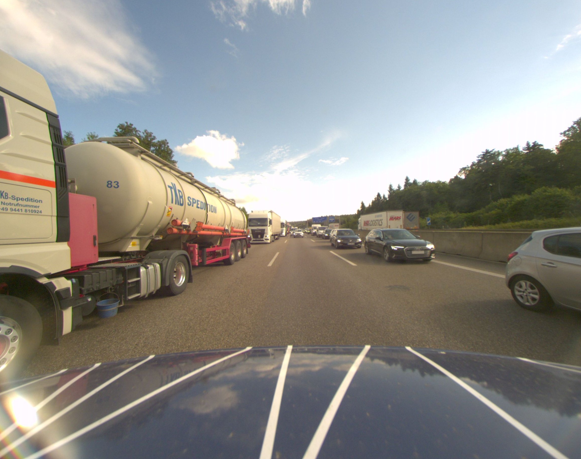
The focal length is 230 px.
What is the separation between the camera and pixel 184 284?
6.01 m

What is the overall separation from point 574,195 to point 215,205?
52.1 meters

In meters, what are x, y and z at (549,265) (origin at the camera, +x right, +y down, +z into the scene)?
(4.10, 0.58, 3.64)

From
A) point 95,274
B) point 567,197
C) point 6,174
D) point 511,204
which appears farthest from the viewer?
point 511,204

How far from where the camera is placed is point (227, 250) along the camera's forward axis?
9.70m

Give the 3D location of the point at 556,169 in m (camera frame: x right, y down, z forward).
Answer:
(87.76, -19.69, 75.84)

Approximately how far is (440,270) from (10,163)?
10.6 meters

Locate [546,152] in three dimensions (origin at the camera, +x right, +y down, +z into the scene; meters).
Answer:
(81.43, -24.34, 73.12)

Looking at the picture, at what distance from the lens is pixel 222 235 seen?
9.73 metres

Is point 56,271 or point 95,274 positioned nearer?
point 56,271

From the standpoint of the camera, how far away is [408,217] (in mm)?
33384

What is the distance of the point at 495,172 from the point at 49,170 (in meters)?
103

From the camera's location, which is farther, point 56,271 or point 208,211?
point 208,211

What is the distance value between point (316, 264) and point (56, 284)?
878 cm

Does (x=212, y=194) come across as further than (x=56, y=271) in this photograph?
Yes

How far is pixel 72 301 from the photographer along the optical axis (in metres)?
3.17

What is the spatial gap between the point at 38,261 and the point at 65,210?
2.63 ft

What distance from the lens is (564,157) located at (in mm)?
70522

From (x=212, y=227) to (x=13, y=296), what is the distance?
247 inches

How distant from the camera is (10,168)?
2.41 meters

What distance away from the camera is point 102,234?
173 inches

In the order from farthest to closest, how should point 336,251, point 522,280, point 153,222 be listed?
point 336,251 → point 153,222 → point 522,280

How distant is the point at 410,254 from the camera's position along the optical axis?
9046mm
